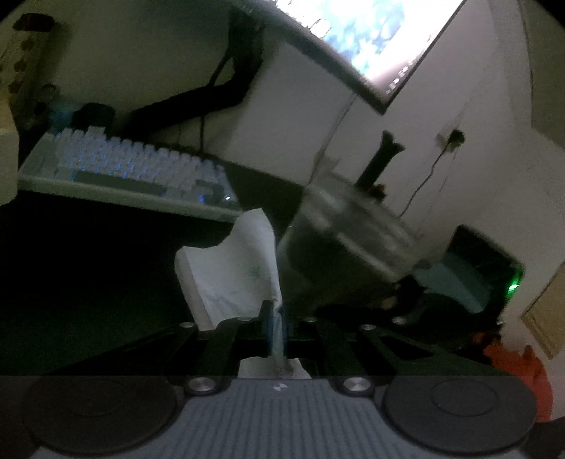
**Which is farther away in this picture, the spot at column 225, row 373 or the spot at column 482, row 137?**
Between the spot at column 225, row 373 and the spot at column 482, row 137, the object deeper in the scene is the spot at column 482, row 137.

**Which is nearer to us in this shot, the spot at column 312, row 165 or the spot at column 394, row 198?**
Of the spot at column 312, row 165 and the spot at column 394, row 198, the camera is closer to the spot at column 312, row 165.

**What distance is the spot at column 356, row 102 from the camera at (cm)?**
Measured from the camera, the spot at column 356, row 102 is 63.4 cm away.

**How far is the spot at column 356, row 102 from the spot at column 312, row 165 (cm)?**
Measured point to point, the spot at column 356, row 102 and the spot at column 312, row 165 are 23.0 cm apart.

**Which of the spot at column 150, row 72 and the spot at column 255, row 125 is the camera farther from?**
Measured from the camera, the farther of the spot at column 150, row 72 and the spot at column 255, row 125 is the spot at column 255, row 125.

**Q: distance between the spot at column 225, row 373 and the spot at column 255, row 125 (cm)?**
The vector from the spot at column 225, row 373 to the spot at column 255, row 125 has a length of 59.5 cm.

